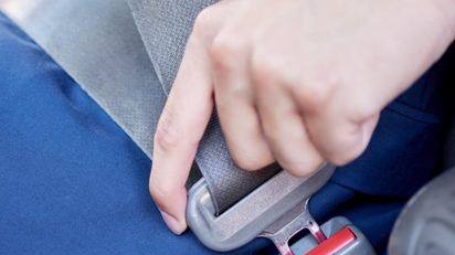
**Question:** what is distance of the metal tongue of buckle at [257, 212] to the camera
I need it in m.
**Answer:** about 0.692 m

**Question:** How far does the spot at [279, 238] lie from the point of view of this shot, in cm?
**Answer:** about 70.7 cm

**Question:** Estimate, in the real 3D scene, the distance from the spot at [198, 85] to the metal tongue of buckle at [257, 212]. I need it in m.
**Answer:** about 0.091 m

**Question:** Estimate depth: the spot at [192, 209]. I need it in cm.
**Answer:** about 69.2 cm

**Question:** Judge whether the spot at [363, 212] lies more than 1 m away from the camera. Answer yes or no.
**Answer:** no

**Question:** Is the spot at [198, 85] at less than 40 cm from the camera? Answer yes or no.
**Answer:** no

